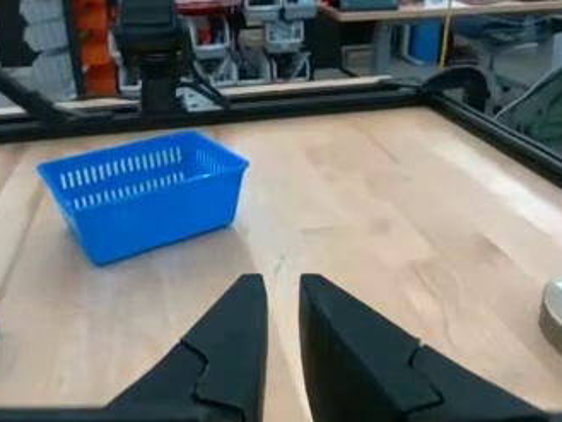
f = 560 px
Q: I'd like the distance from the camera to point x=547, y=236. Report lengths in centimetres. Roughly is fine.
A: 46 cm
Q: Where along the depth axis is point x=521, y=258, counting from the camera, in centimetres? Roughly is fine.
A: 43 cm
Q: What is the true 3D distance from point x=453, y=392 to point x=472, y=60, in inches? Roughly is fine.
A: 150 in
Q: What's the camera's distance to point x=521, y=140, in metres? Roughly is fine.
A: 0.61 m
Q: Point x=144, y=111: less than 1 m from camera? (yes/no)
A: yes
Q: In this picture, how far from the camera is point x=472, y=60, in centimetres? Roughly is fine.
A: 355 cm
